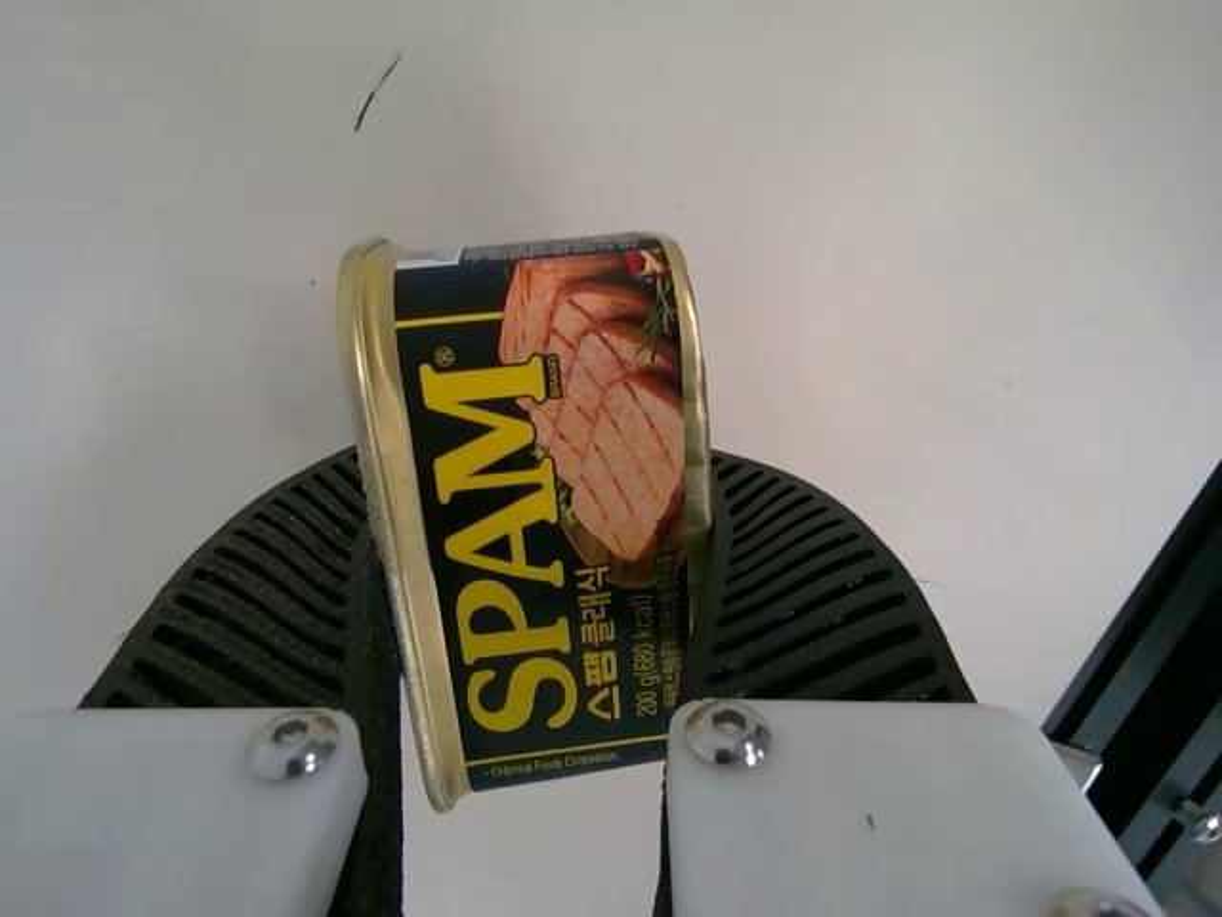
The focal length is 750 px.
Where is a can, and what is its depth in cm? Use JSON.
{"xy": [527, 377], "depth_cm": 10.1}
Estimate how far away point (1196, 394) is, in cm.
22.9
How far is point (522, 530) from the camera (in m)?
0.10
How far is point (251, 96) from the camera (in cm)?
18.7
